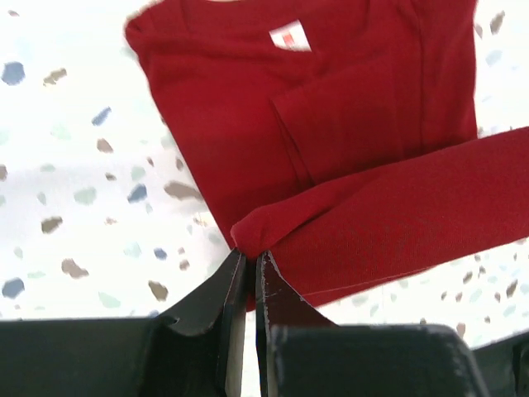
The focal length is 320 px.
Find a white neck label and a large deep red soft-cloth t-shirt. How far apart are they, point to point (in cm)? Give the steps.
White neck label: at (289, 37), depth ~ 23.5 cm
Large deep red soft-cloth t-shirt: at (269, 121), depth ~ 24.1 cm
Offset across the image ~ 6.3 cm
Depth offset = 24.1 - 23.5 = 0.6 cm
Straight-line distance = sqrt(offset across the image**2 + depth offset**2) = sqrt(6.3**2 + 0.6**2) = 6.3 cm
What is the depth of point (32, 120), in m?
0.206
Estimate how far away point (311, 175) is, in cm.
25.4
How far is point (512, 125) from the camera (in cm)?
30.6
